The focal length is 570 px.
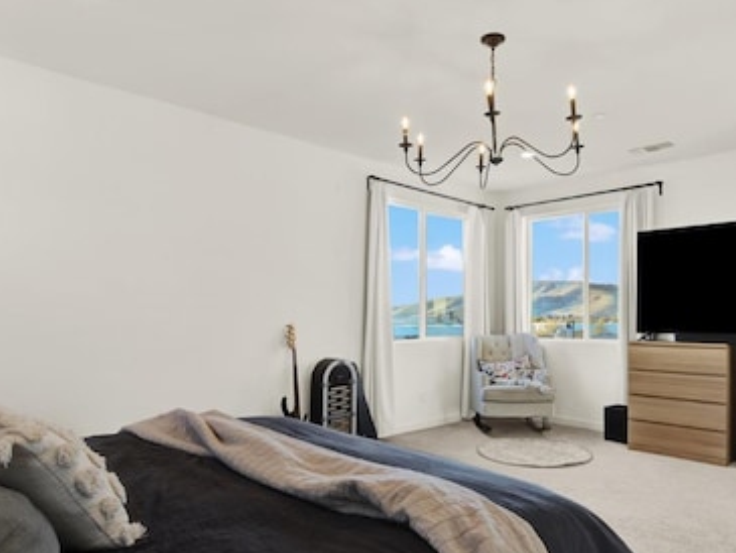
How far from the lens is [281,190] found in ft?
15.6

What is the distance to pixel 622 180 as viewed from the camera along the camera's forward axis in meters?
5.52

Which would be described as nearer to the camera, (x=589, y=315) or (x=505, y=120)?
(x=505, y=120)

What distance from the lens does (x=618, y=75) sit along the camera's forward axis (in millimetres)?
3418

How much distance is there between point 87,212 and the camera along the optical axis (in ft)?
12.4

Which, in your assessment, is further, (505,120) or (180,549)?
(505,120)

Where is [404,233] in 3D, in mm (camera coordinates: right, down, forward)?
(384, -421, 5786)

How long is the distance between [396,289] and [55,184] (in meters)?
2.99

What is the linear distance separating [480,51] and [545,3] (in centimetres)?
54

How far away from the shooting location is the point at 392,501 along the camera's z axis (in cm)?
134

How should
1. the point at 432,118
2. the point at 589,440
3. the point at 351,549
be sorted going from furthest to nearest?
the point at 589,440
the point at 432,118
the point at 351,549

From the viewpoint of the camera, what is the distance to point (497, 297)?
6515 mm

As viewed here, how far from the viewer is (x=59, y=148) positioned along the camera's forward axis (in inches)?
146

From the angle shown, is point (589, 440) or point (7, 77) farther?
point (589, 440)

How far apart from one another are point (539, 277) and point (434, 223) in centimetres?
135

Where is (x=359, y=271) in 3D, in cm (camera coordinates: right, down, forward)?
(-6, -3, 524)

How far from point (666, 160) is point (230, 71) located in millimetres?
3832

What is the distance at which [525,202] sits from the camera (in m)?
6.32

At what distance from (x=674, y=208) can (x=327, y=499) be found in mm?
4825

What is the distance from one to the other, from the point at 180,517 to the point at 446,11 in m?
2.44

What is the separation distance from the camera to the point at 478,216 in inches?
250

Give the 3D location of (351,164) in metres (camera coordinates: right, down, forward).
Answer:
(-0.12, -0.99, 5.26)

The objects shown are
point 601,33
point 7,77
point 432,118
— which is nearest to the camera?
point 601,33
